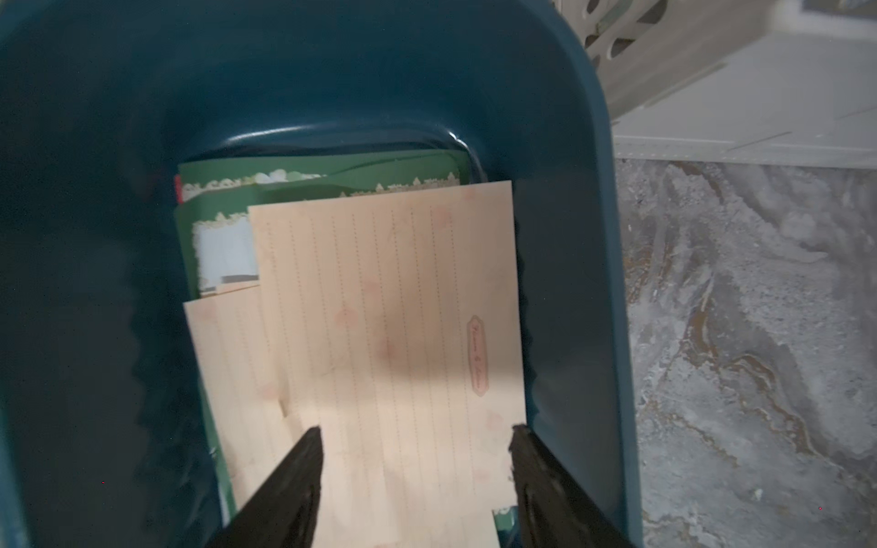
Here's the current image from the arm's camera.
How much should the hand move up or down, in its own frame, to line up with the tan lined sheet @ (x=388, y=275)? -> 0.030 m up
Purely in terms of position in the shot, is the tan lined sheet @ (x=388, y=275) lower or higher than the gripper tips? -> higher
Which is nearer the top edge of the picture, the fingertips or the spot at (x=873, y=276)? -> the spot at (x=873, y=276)
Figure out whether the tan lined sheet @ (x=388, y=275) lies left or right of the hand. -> left
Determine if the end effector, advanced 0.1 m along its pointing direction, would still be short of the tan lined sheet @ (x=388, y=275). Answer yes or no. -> no
